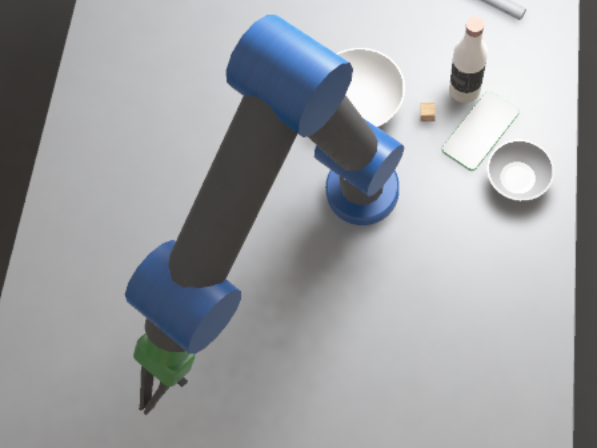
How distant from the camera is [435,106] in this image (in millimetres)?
1630

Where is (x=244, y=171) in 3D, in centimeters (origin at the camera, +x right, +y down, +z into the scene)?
(-6.4, -6.2, 103.4)

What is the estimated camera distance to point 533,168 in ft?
5.217

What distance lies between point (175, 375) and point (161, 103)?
0.683 m

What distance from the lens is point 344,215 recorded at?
1571mm

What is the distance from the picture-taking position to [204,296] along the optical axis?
109.2 cm

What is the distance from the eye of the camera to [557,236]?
5.090 feet

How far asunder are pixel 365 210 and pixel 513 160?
0.291 m

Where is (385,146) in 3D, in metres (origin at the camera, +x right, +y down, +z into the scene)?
(0.139, -0.124, 1.394)

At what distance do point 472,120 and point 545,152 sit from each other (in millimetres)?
152

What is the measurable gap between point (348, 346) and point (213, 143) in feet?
1.533

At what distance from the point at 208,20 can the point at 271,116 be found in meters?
0.832

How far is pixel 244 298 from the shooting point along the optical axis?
1574 mm

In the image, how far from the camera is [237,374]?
1.531 m

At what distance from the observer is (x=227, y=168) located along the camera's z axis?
1040 millimetres

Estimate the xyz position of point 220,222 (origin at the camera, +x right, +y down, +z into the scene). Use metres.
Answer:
(-0.094, -0.003, 1.061)

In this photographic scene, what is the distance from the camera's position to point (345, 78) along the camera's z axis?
3.340 feet
